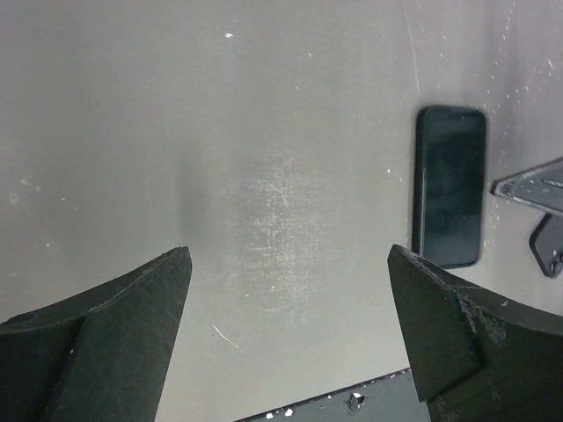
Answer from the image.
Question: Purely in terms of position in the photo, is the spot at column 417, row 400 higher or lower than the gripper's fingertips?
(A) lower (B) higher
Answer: (A) lower

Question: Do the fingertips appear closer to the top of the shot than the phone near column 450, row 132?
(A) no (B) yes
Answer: (A) no

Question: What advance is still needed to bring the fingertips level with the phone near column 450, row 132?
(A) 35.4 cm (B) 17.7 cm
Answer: (B) 17.7 cm

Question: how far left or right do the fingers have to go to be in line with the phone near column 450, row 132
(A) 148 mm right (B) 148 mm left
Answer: (A) 148 mm right

